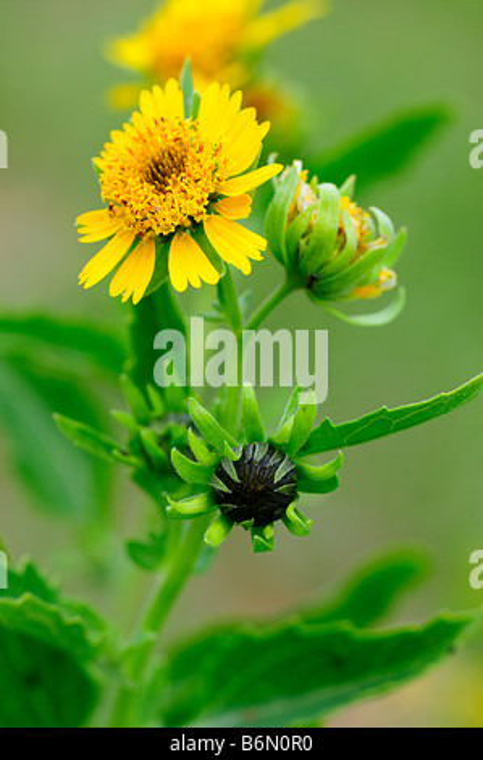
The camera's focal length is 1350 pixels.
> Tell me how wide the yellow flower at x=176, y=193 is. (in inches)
1.6 in
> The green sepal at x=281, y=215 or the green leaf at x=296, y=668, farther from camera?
The green leaf
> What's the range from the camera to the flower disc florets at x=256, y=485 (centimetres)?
21.8 cm
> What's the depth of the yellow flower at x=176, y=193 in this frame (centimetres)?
22.8 cm
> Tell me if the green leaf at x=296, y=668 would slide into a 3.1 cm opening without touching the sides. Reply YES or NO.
YES
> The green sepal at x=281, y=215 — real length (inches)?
0.6 in
